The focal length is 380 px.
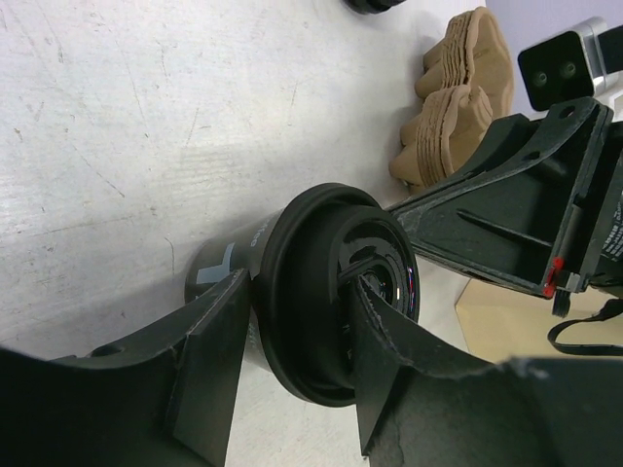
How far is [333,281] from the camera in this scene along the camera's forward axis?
5.07 inches

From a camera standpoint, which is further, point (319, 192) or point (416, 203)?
point (416, 203)

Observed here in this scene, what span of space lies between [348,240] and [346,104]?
200mm

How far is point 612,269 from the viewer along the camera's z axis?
8.53 inches

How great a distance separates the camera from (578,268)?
187 millimetres

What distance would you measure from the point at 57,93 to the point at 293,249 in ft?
0.424

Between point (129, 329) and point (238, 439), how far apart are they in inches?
3.81

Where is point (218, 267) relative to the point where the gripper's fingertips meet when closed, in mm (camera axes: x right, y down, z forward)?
(-38, -3, 32)

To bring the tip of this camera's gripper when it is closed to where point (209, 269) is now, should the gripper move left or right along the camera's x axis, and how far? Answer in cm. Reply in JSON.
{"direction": "left", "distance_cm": 4.4}

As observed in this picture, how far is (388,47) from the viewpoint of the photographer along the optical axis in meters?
0.360

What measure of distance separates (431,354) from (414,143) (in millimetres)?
287

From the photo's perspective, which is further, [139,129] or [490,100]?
[490,100]

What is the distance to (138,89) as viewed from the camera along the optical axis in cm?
19.4

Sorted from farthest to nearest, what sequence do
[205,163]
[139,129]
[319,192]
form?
[205,163]
[139,129]
[319,192]

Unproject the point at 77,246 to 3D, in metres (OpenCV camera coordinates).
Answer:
(-0.105, 0.004, 0.171)

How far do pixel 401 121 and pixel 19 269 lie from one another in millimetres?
324

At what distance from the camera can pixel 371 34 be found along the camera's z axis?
34.1 cm

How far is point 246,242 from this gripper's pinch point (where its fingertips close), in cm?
3.1

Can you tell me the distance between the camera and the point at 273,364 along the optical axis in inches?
5.34

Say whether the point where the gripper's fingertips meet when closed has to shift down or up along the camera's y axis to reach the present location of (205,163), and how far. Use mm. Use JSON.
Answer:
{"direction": "up", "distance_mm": 60}

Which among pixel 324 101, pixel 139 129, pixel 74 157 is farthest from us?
pixel 324 101

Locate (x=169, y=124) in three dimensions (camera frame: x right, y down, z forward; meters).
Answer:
(-0.075, -0.061, 0.205)

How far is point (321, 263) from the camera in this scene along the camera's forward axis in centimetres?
13.1

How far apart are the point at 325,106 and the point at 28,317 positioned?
0.758 ft

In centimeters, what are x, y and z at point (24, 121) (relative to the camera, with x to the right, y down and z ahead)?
(-12.0, -4.9, 15.9)

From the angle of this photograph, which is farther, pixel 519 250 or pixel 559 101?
pixel 559 101

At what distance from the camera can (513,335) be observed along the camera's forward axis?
16.21 inches
